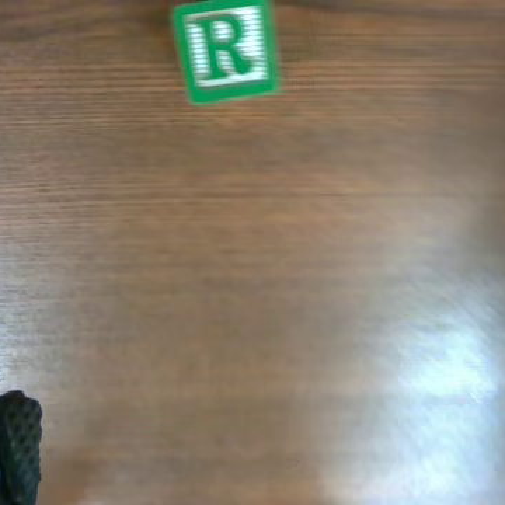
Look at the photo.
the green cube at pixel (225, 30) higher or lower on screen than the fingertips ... higher
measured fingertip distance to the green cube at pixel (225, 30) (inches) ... 5.3
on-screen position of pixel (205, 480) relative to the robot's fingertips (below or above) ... below
